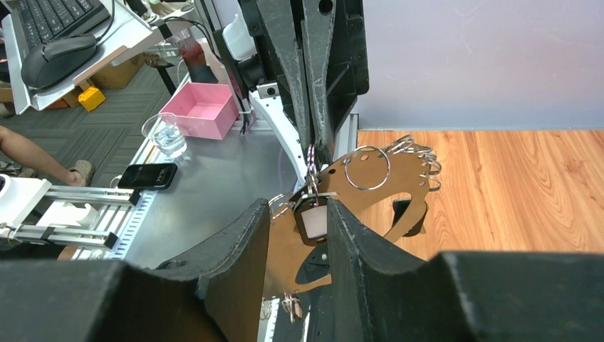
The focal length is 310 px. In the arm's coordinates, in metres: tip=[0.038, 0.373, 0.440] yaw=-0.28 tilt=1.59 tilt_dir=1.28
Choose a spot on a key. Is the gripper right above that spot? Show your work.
Key: at (311, 219)
Spot straight below the gripper: (292, 227)
Gap right in the picture ≈ 0.011 m
Gap up in the picture ≈ 0.002 m
Picture right, in the arm's axes = (cos(yaw), sin(yaw)) = (cos(-0.28), sin(-0.28)) = (0.961, -0.276)
Picture up, in the arm's axes = (-sin(yaw), cos(yaw)) = (0.276, 0.961)
Move = gap right × picture right + gap up × picture up = 0.011 × (0.961, -0.276) + 0.002 × (0.276, 0.961) = (0.011, -0.001) m
Target = tip + move = (0.038, 0.373) + (0.011, -0.001) = (0.049, 0.372) m
Distance to move = √(0.011² + (-0.001)²) = 0.011 m
Lined up (within 0.02 m)? 0.011 < 0.02, so yes
